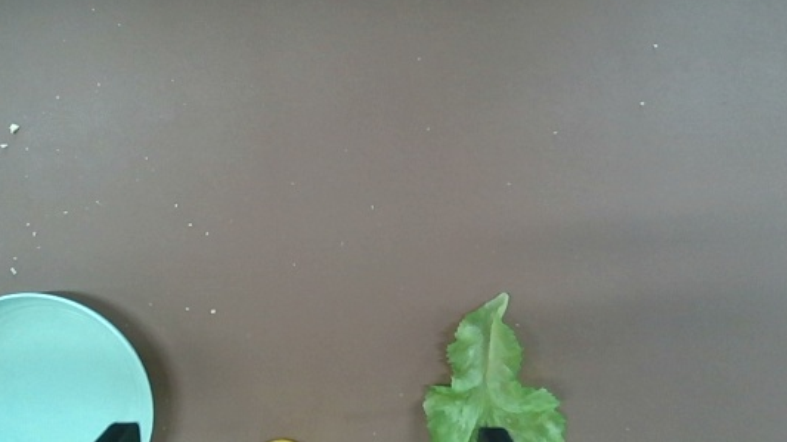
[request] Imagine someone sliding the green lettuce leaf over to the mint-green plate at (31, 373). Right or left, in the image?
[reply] left
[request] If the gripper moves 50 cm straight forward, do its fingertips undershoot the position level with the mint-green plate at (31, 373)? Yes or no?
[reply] no
